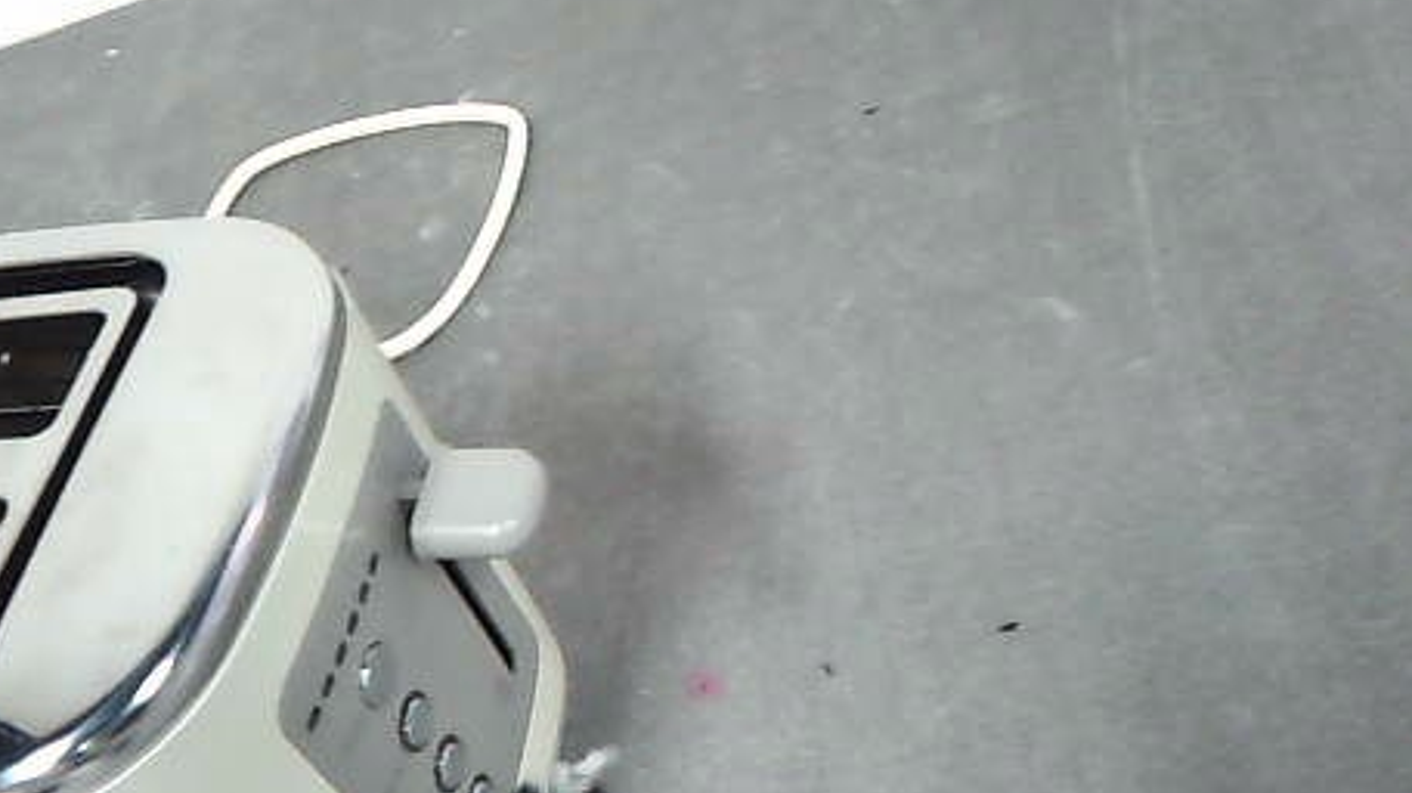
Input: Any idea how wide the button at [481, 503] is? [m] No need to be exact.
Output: I'd say 0.03m.
